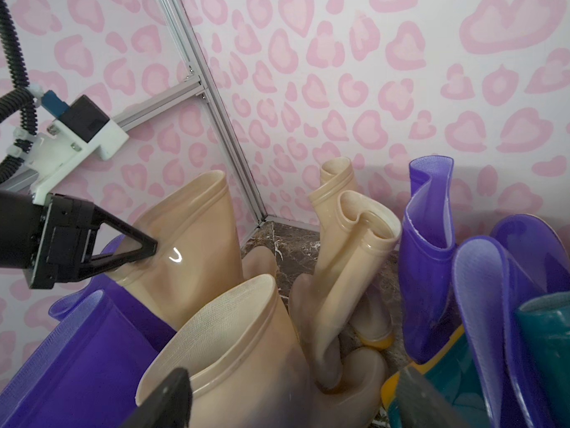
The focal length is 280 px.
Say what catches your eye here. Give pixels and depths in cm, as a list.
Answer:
- wide-mouthed beige boot [240,352]: 22.4 cm

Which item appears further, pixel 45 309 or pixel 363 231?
pixel 45 309

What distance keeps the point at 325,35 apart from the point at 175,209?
1.242ft

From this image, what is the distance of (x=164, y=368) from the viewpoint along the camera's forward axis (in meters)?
0.251

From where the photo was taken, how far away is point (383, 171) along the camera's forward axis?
564mm

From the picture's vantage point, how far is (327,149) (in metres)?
0.618

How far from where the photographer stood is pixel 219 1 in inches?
22.43

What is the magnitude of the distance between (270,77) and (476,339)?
573 mm

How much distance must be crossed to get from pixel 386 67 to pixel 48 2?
57.6 cm

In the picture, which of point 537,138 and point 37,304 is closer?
point 537,138

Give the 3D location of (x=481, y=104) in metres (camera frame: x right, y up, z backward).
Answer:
(0.287, 0.149, -0.406)

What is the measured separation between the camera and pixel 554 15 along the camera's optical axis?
0.318m

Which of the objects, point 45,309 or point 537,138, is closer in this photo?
point 537,138

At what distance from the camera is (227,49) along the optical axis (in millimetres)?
625

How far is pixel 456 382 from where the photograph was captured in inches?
13.02

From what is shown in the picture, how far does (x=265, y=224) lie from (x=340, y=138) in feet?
1.196

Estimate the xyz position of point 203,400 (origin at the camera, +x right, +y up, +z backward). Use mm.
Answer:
(-63, -135, -213)

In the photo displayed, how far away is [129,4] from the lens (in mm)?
576
